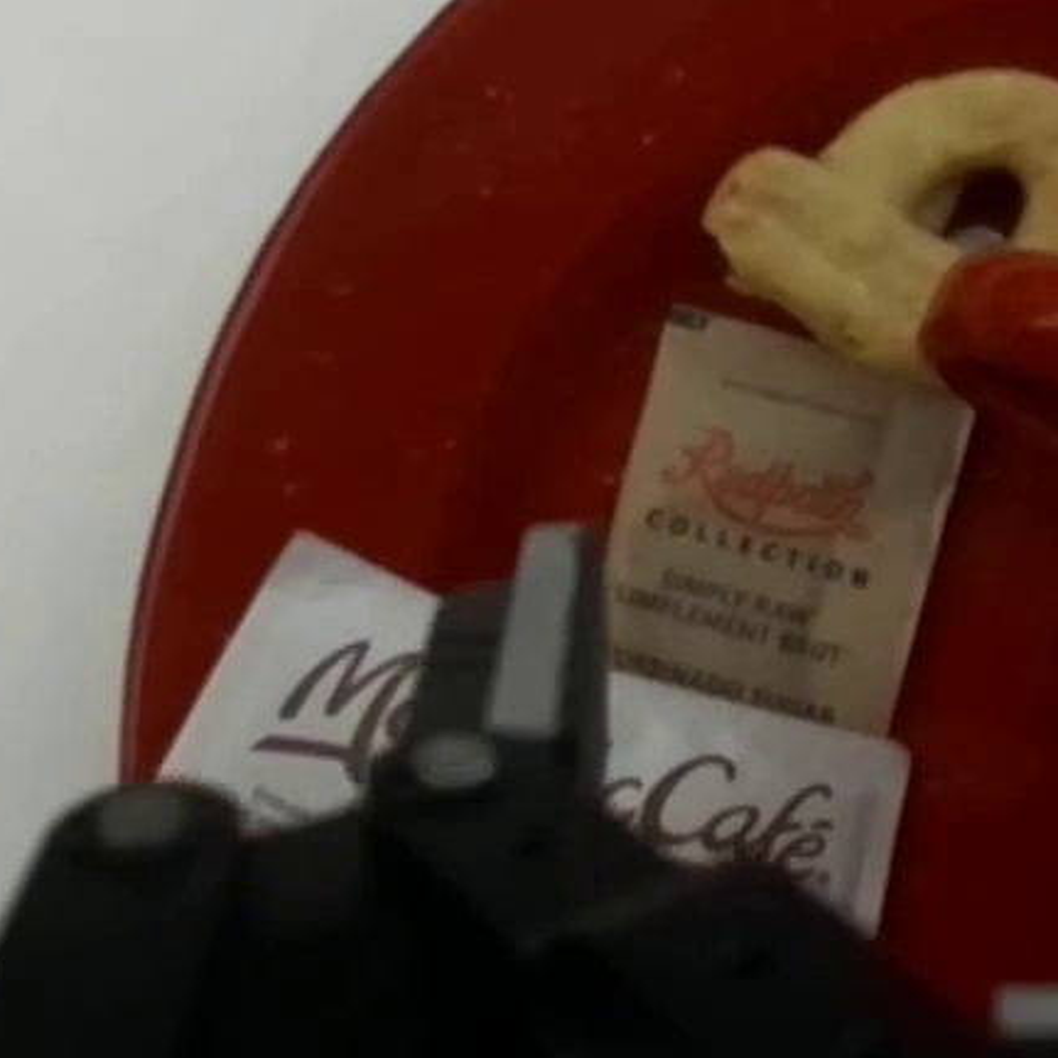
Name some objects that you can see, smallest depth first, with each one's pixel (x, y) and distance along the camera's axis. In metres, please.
- white McCafe packet: [315, 681], 0.224 m
- brown sugar packet: [781, 511], 0.231 m

